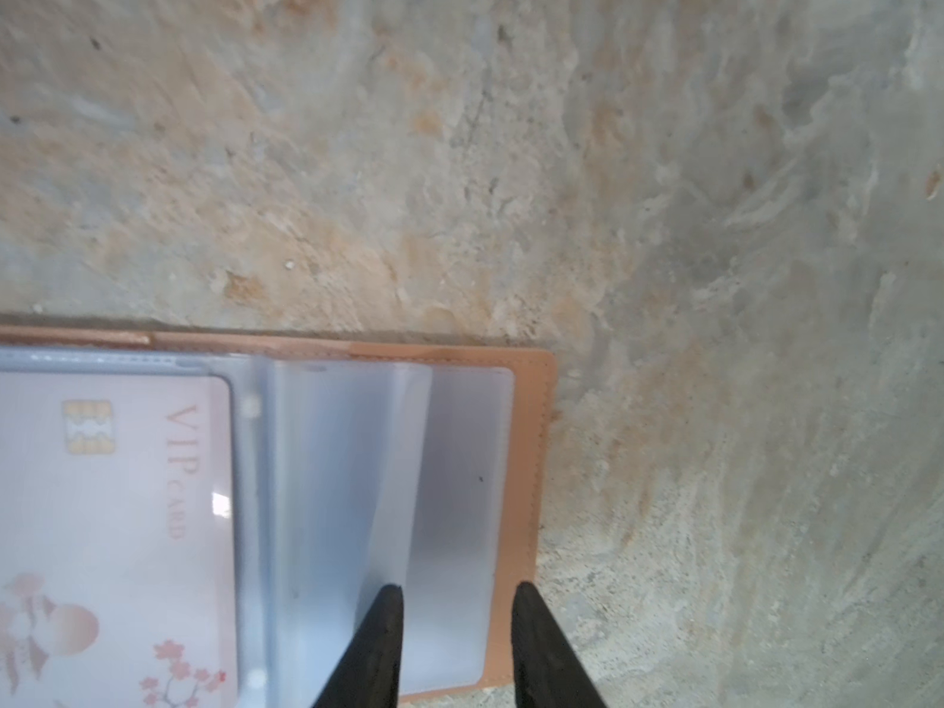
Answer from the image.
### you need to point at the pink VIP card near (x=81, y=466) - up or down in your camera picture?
up

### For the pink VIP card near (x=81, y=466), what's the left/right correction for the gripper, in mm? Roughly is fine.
left by 86

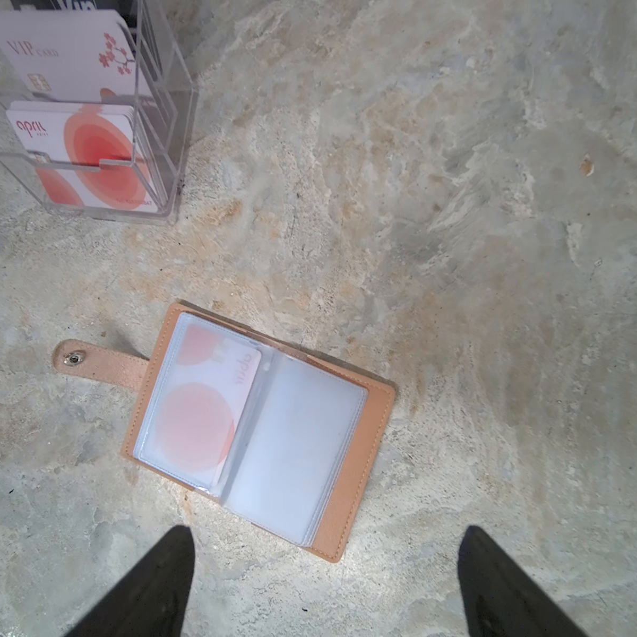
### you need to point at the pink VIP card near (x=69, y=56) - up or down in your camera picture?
up

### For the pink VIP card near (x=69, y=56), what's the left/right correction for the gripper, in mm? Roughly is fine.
left by 150

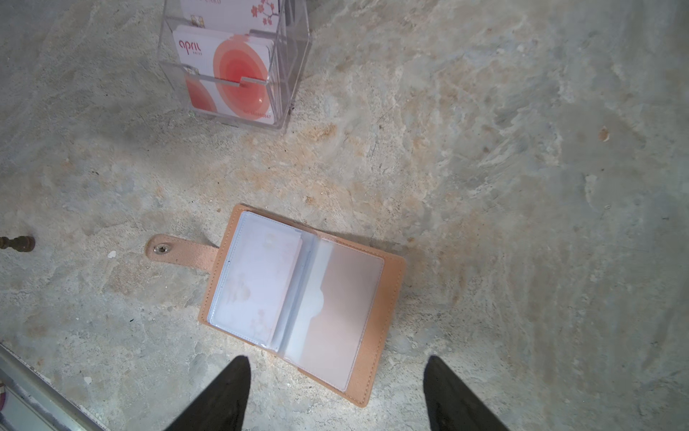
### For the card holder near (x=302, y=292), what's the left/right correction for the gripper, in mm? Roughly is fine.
left by 29

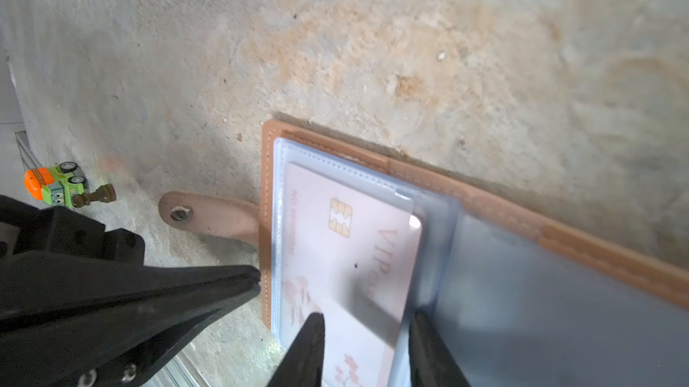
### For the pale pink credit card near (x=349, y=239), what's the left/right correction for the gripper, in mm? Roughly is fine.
left by 6

